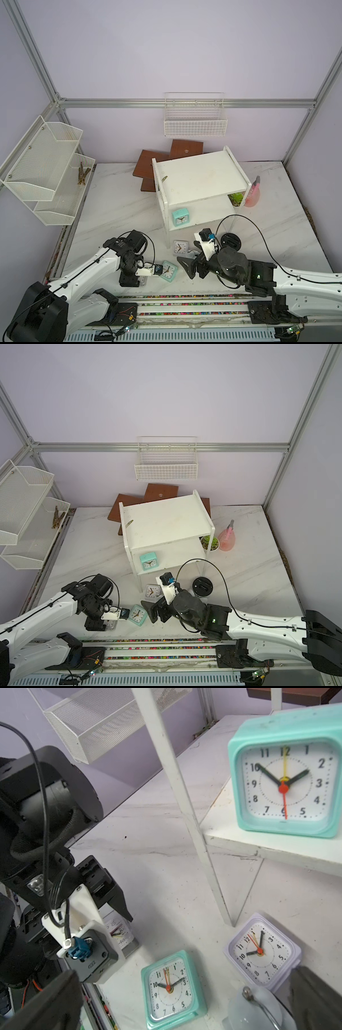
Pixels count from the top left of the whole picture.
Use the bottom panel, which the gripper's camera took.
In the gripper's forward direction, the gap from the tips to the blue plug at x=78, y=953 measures 2.8 inches.
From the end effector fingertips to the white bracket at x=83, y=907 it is 6.6 inches.
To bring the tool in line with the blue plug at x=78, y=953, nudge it left.
